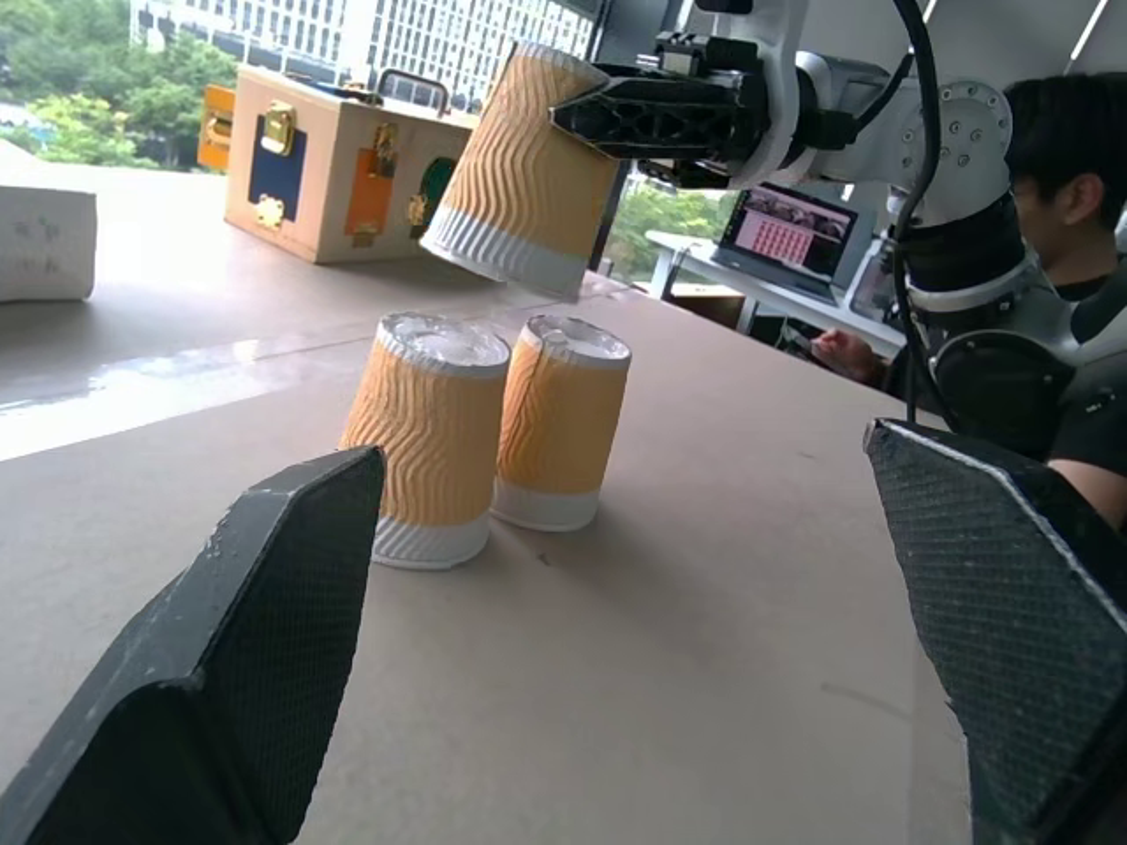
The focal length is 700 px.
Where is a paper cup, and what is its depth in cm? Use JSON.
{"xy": [432, 388], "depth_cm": 25.3}
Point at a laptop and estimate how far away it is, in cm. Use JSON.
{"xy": [800, 242], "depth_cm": 162.5}
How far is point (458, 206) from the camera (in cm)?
31.0
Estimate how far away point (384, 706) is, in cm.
20.6
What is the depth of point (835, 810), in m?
0.221
